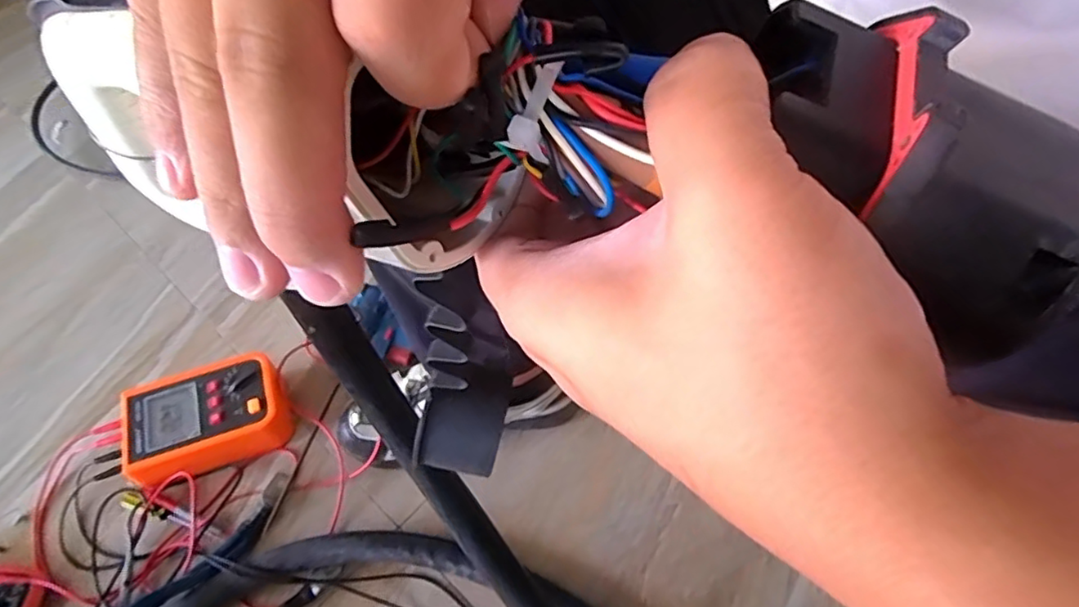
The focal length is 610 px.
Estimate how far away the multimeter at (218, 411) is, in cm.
70.5
